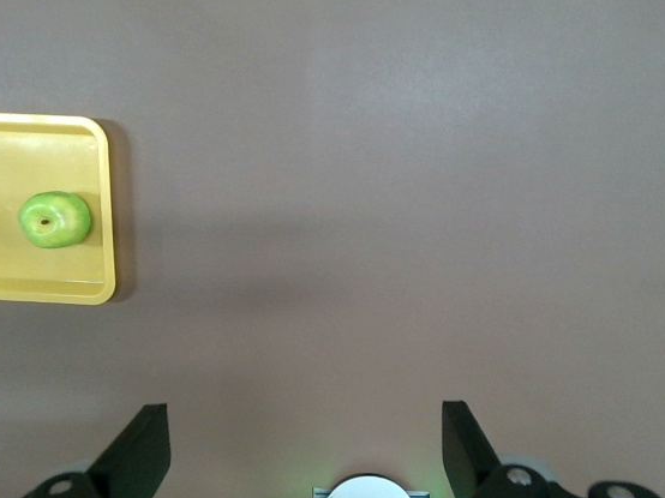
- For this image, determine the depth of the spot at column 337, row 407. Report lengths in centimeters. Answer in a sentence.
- The estimated depth of the spot at column 337, row 407 from the camera is 72.3 centimeters.
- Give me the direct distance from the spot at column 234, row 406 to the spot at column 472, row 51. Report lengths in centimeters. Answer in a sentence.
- The Euclidean distance from the spot at column 234, row 406 to the spot at column 472, row 51 measures 62.2 centimeters.
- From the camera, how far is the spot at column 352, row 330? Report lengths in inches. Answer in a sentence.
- The estimated depth of the spot at column 352, row 330 from the camera is 27.3 inches.
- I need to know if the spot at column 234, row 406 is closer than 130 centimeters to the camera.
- Yes
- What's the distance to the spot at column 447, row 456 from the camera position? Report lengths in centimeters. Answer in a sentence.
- The camera sees the spot at column 447, row 456 at a depth of 14.3 centimeters.
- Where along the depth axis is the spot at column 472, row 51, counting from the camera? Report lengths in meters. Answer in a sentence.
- From the lens, the spot at column 472, row 51 is about 0.596 meters away.
